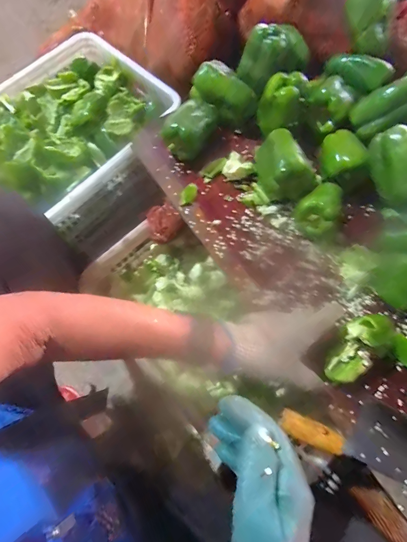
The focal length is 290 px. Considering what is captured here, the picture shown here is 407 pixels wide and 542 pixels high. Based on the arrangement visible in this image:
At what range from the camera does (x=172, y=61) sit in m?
0.704

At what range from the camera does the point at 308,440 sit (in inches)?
15.28

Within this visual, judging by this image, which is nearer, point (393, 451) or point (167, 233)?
point (393, 451)

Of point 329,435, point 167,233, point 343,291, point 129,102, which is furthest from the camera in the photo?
point 129,102

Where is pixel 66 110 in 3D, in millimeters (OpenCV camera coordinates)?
(-331, -387, 704)

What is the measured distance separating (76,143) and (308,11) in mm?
532

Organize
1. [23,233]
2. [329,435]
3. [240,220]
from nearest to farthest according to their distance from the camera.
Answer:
[329,435] < [240,220] < [23,233]

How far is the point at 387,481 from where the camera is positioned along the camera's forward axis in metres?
0.385

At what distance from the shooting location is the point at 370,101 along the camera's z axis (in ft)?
1.558

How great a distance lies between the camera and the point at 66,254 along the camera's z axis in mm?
756

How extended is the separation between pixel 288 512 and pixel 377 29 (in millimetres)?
687

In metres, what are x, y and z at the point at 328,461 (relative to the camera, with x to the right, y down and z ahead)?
(0.198, 0.302, 0.462)

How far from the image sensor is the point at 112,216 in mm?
765

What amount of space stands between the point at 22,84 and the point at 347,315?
2.985ft

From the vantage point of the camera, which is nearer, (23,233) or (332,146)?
(332,146)

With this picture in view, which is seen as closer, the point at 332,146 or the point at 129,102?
the point at 332,146

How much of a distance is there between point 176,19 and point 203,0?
7.8 centimetres

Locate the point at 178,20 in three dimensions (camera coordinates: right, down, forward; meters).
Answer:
(-0.055, -0.552, 0.643)

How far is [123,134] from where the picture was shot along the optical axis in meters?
0.653

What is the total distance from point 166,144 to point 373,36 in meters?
0.397

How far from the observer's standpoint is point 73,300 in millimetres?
299

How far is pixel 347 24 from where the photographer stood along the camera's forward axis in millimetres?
497

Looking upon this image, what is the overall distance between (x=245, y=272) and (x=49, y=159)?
0.523 metres
